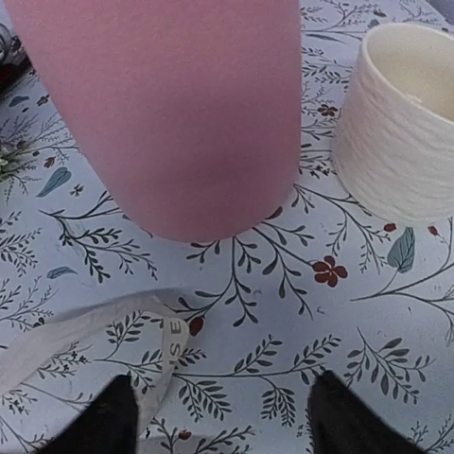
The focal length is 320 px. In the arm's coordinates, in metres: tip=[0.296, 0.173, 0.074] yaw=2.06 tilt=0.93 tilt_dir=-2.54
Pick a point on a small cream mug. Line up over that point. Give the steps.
Small cream mug: at (428, 122)
Going straight down, the gripper lands at: (242, 385)
Error right in the picture ≈ 0.092 m
Error up in the picture ≈ 0.092 m
Picture right, in the arm's axes = (cos(yaw), sin(yaw)) = (cos(2.06), sin(2.06)) = (-0.470, 0.883)
Picture up, in the arm's axes = (-sin(yaw), cos(yaw)) = (-0.883, -0.470)
Move = error right × picture right + error up × picture up = 0.092 × (-0.470, 0.883) + 0.092 × (-0.883, -0.470) = (-0.124, 0.038) m
Target = tip + move = (0.296, 0.173) + (-0.124, 0.038) = (0.172, 0.211) m
Distance to move = √((-0.124)² + 0.038²) = 0.130 m
Lined up to begin with (within 0.02 m)? 0.130 ≥ 0.02, so no
